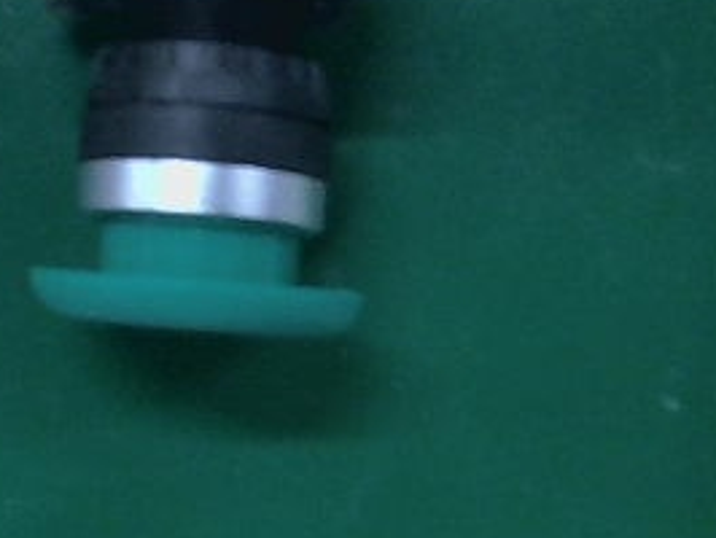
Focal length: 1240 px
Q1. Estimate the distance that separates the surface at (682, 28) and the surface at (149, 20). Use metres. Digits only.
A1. 0.069

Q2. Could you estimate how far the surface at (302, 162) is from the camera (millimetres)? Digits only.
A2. 145

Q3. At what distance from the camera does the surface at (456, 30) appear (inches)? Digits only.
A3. 6.5

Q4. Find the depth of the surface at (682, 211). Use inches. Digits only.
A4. 6.6

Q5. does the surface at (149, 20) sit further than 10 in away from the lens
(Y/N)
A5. N

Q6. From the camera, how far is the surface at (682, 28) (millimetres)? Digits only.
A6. 166

